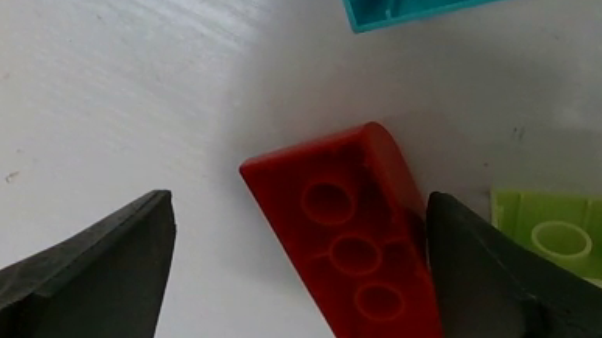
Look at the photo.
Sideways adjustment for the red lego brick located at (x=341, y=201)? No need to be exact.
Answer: 1 cm to the right, more or less.
